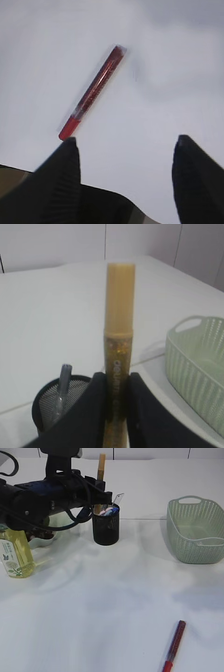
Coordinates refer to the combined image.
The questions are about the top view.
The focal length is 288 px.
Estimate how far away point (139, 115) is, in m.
0.333
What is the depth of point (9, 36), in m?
0.356
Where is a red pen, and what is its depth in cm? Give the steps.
Position in the image: (93, 93)
Edge pixels: (62, 140), (121, 47)
Apparent span = sqrt((121 - 62)^2 + (140 - 47)^2) = 110 px
Real span: about 13.1 cm
Depth = focal length * real span / apparent span = 288 * 13.1 / 110 = 34.3 cm
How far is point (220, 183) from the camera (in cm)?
8.2
